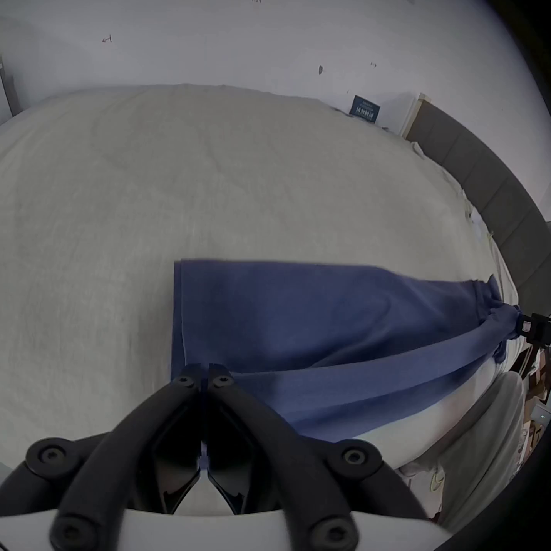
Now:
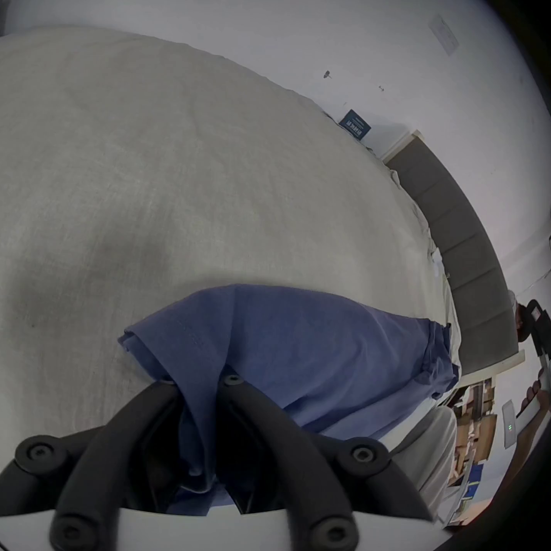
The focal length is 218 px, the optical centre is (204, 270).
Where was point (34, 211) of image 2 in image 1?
[111, 249]
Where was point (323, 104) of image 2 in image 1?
[328, 99]
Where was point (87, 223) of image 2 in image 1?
[151, 251]
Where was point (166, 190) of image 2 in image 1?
[203, 218]
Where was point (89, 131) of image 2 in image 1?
[135, 186]
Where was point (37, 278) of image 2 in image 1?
[122, 292]
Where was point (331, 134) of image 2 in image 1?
[342, 128]
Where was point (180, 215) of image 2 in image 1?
[217, 234]
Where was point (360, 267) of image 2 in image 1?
[387, 244]
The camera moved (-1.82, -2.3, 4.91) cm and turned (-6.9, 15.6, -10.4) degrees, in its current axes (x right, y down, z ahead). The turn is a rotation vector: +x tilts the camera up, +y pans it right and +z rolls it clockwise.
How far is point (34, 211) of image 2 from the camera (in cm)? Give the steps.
Same point in image 1: (111, 249)
Lens distortion: too large to triangulate
Depth: about 11.5 cm
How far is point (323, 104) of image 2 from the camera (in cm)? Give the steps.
Same point in image 1: (328, 99)
Lens distortion: too large to triangulate
Depth: about 75.4 cm
